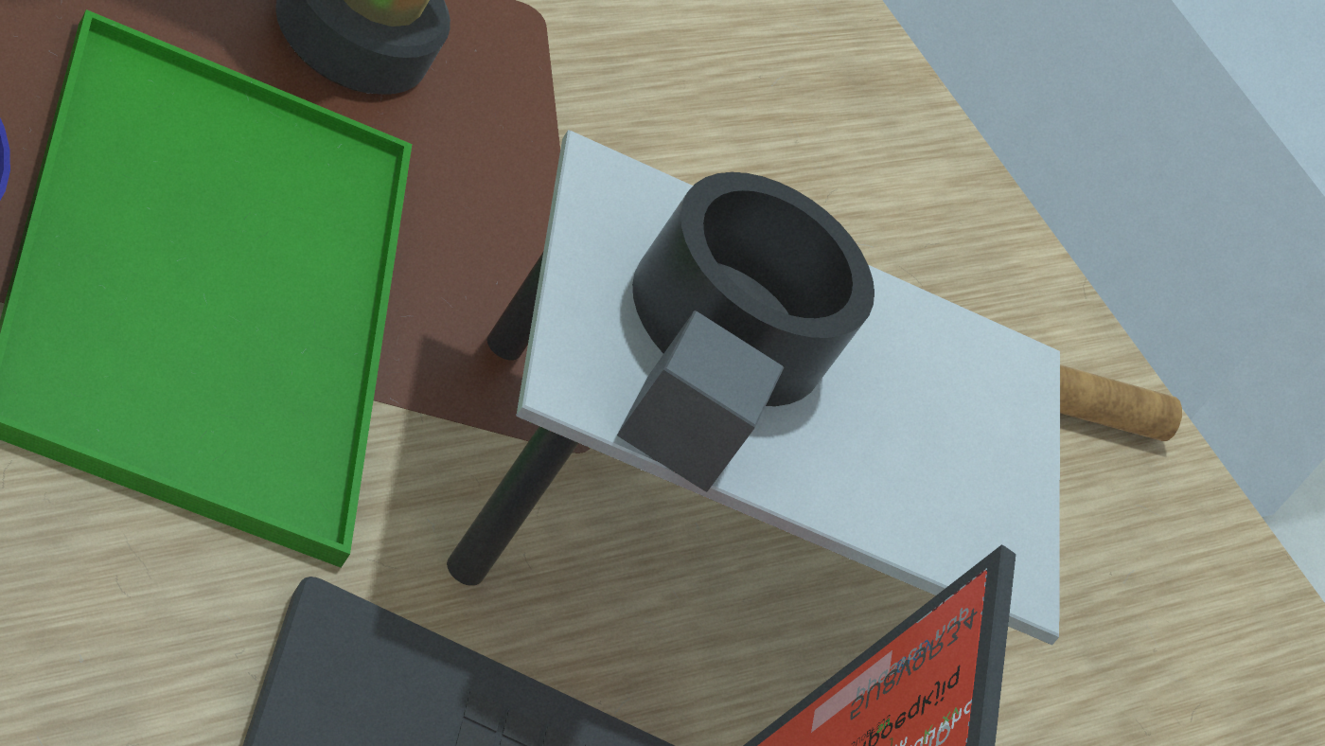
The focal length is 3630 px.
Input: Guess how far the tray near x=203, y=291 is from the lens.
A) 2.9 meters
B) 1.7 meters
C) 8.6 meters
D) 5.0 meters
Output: B
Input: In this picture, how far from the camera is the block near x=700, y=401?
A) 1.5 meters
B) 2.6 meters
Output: A
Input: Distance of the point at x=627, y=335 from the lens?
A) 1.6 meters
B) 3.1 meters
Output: A
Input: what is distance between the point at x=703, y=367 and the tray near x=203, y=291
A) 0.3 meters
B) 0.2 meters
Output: A
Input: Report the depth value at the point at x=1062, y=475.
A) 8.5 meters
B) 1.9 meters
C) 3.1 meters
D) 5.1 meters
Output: B
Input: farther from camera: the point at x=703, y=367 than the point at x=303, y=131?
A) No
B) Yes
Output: A
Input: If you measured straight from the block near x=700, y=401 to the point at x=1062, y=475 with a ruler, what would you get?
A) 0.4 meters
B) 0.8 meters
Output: A
